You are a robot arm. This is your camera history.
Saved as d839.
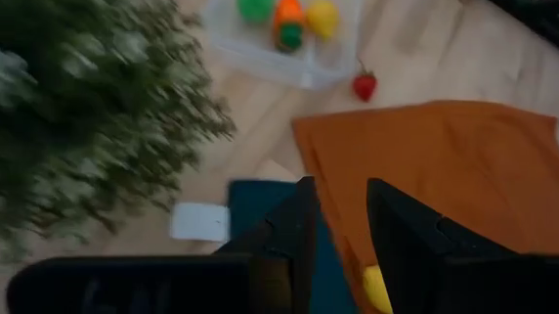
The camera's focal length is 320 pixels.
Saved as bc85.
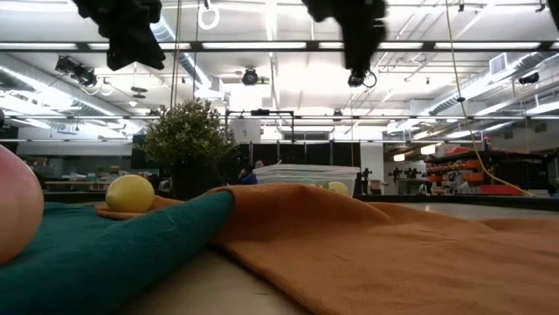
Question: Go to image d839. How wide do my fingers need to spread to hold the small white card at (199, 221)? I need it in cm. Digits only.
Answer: 3.5

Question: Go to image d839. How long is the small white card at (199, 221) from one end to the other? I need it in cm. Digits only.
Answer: 5.4

